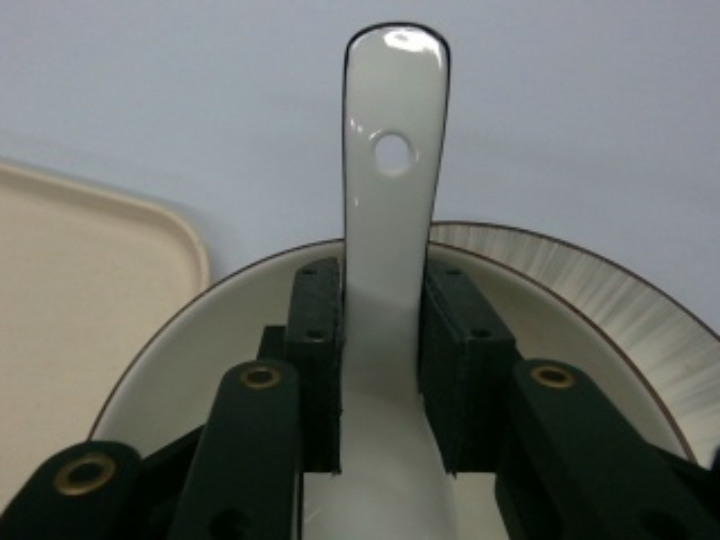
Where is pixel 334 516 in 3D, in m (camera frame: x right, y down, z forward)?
(-0.005, 0.048, 0.095)

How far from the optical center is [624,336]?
0.155m

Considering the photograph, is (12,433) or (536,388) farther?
(12,433)

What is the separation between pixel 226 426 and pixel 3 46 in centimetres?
26.0

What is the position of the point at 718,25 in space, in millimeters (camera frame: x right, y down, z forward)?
(176, -120, 248)

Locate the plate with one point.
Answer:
(588, 304)

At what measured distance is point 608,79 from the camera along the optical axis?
9.02 inches

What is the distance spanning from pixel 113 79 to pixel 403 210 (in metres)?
0.196

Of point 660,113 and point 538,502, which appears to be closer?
point 538,502

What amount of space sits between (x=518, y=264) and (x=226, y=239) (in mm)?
105

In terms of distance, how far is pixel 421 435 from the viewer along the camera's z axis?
9.6 cm

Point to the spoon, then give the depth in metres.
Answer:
(392, 212), 0.085 metres

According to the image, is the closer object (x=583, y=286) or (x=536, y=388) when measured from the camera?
(x=536, y=388)

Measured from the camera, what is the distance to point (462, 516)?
98mm

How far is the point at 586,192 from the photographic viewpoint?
0.661ft

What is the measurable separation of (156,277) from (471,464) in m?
0.137

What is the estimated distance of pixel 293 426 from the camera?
6.0 centimetres

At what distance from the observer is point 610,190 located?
0.203 meters

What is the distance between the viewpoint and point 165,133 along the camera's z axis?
0.674 feet
